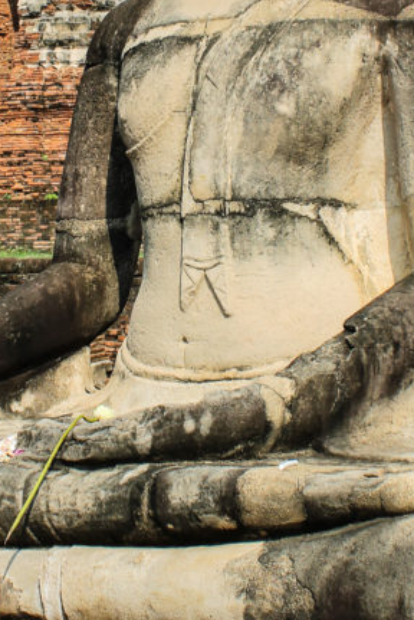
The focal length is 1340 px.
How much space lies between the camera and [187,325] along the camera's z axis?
347cm

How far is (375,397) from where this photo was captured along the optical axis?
10.2ft

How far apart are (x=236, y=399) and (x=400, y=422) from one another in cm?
41

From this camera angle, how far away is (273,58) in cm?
333

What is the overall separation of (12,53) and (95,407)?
21973 mm

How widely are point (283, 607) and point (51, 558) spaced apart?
61 centimetres

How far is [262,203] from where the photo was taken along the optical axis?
11.0 feet

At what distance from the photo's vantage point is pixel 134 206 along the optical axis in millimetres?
4063

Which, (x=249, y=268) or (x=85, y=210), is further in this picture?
(x=85, y=210)

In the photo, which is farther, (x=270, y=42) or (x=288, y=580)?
(x=270, y=42)

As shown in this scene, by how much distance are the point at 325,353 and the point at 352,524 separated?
19.2 inches

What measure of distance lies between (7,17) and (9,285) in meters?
14.7

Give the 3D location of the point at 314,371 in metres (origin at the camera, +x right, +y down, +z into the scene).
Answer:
(0.24, 0.14, 3.05)

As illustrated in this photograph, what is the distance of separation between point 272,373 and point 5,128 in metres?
16.5

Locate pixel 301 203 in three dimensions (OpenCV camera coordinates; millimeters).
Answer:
(234, -265, 3334)

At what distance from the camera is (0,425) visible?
146 inches

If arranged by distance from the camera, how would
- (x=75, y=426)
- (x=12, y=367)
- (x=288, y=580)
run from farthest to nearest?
(x=12, y=367) → (x=75, y=426) → (x=288, y=580)

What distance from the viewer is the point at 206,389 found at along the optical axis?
11.0ft

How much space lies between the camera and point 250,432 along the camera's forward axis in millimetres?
3008

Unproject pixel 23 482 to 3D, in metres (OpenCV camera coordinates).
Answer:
(-0.42, 0.39, 3.10)

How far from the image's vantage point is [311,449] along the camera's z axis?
10.2 feet

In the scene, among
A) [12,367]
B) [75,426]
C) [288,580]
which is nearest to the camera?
[288,580]
